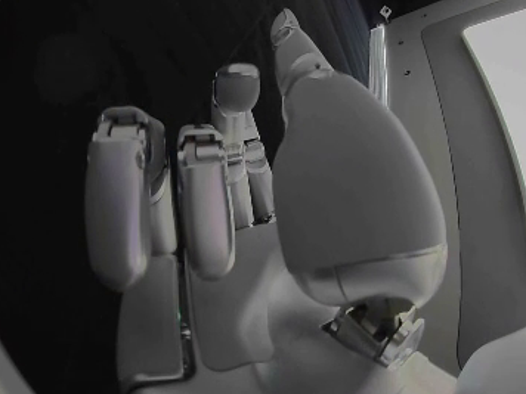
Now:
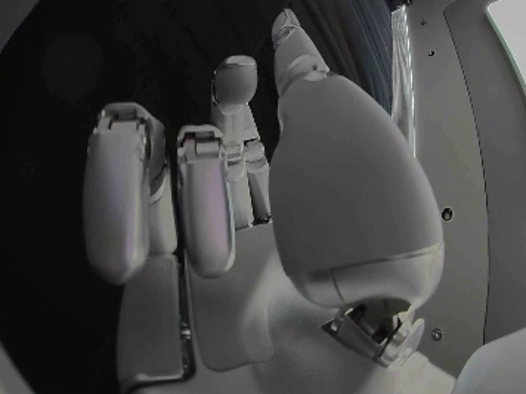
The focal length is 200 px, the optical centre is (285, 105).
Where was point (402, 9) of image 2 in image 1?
[381, 28]
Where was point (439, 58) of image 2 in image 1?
[414, 78]
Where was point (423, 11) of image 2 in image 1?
[401, 31]
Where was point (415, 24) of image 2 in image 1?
[393, 43]
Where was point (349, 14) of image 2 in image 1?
[326, 29]
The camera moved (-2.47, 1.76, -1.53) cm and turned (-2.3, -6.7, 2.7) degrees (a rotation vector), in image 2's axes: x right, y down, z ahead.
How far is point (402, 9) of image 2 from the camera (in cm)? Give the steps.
In image 1: (381, 28)
Lens distortion: too large to triangulate
Estimated depth ~ 262.2 cm
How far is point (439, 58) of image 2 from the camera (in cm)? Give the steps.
In image 1: (414, 78)
Lens distortion: too large to triangulate
Estimated depth ~ 165.1 cm
